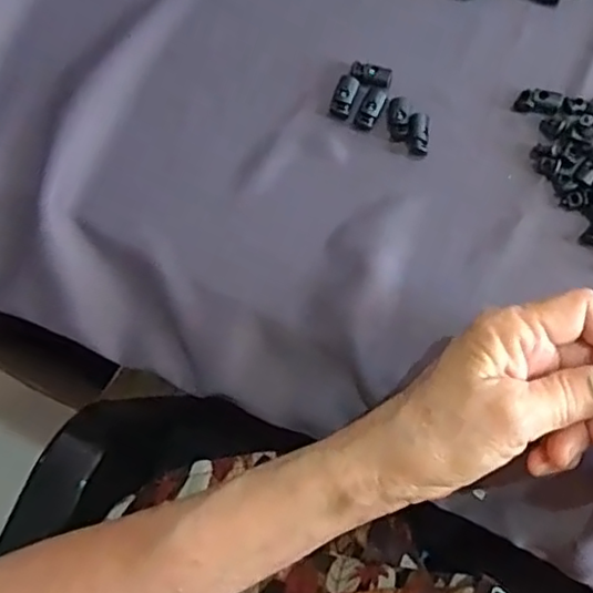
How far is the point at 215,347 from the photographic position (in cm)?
35.3

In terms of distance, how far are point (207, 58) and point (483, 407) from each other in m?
0.231

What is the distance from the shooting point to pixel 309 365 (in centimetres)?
34.0

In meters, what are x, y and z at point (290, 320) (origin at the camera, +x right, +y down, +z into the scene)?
(0.000, 0.011, 0.338)

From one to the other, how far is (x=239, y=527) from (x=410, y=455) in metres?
0.074

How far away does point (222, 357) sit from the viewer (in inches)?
13.86

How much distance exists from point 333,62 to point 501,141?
9.7 centimetres

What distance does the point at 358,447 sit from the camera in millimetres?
272

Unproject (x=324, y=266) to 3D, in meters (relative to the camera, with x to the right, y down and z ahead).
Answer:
(0.015, -0.015, 0.334)

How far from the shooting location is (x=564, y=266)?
1.056 ft

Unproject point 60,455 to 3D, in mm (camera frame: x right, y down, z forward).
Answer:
(-116, 80, 392)

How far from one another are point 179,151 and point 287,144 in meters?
0.054

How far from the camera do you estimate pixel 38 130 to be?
0.377m

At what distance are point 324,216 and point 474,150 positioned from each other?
8.3 centimetres

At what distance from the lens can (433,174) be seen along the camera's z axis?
1.114ft

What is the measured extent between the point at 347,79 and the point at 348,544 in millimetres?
256

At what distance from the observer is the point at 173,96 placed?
0.370 meters

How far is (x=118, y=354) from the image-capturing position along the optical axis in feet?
1.218
